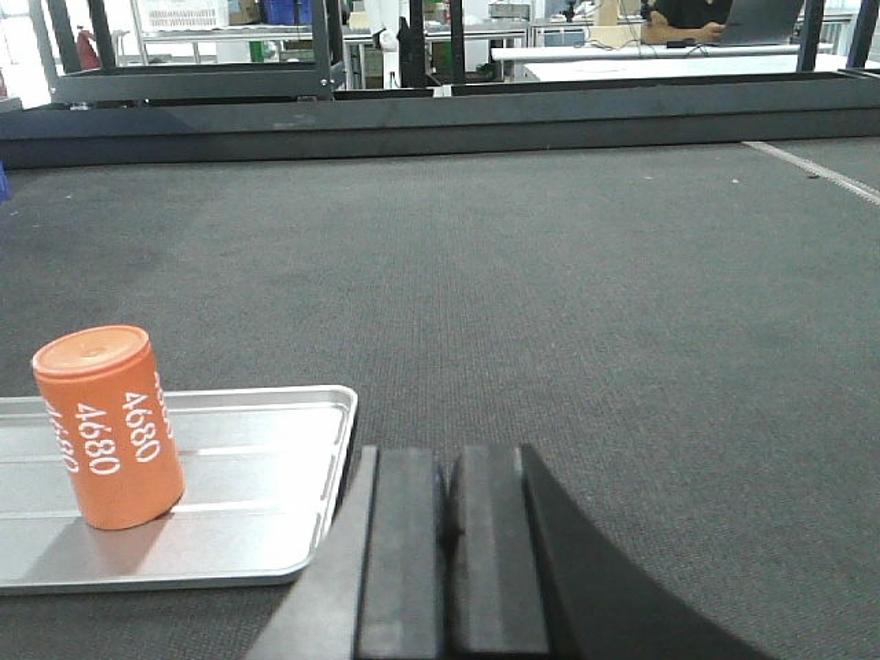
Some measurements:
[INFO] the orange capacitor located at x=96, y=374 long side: 4 inches
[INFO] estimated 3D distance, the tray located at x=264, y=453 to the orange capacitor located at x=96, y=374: 4 inches
